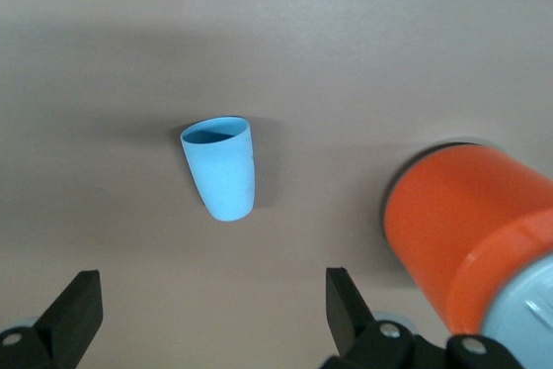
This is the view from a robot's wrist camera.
In the wrist view, the vertical jog that puts the tool tip in line with the light-blue cup at pixel x=211, y=160 is 0.7 cm up.
The light-blue cup at pixel x=211, y=160 has a depth from the camera of 39.4 cm.
The approach depth from the fingertips to the orange can at pixel x=468, y=212 is about 18.1 cm.
In the photo, the orange can at pixel x=468, y=212 is found to the right of the gripper.
